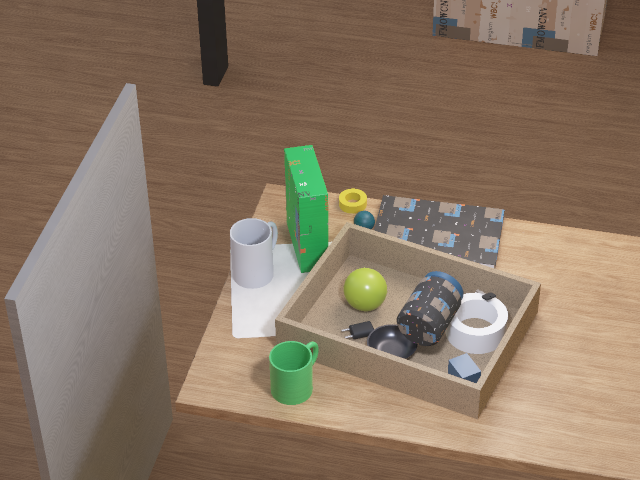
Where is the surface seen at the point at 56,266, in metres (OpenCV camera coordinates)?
(-0.484, 0.049, 2.827)

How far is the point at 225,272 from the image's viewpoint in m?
4.19

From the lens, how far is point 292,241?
3.05m

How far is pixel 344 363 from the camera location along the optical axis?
277.3 centimetres

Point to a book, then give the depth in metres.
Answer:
[444, 227], 3.054 metres

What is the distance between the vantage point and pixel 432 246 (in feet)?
9.88

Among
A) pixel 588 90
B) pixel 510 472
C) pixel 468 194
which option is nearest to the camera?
pixel 510 472

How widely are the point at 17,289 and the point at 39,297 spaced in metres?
0.10

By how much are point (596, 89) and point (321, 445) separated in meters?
1.69

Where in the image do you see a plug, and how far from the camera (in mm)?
(359, 330), 2840 mm

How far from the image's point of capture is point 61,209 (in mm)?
2831

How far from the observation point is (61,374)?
2.94m

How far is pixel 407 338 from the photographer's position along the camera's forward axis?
2.77 meters

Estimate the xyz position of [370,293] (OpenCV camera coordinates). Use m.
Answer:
(0.094, 0.099, 2.849)

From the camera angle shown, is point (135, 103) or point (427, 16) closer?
point (135, 103)

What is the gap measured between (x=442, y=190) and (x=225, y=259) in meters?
0.68

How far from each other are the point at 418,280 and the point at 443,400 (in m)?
0.33

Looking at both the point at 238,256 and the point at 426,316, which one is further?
the point at 238,256

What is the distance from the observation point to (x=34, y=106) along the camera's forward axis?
4.77 metres
